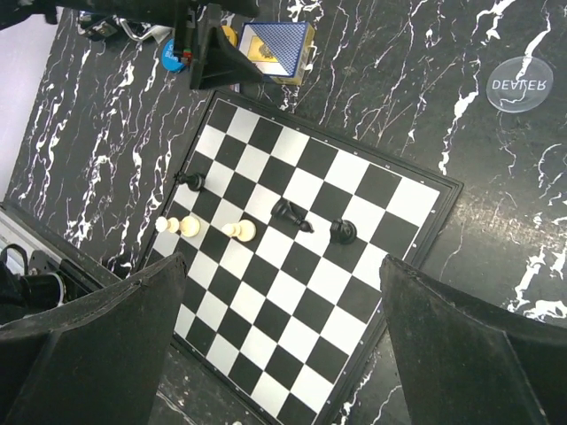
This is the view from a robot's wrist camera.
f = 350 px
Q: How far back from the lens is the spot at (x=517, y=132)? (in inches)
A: 12.2 in
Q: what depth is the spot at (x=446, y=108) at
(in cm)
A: 33.7 cm
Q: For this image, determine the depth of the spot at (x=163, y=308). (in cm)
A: 12.3 cm
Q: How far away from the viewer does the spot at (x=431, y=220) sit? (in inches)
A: 12.5 in
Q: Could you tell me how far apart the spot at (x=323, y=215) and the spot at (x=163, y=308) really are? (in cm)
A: 25.5 cm
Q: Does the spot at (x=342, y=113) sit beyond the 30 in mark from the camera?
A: No
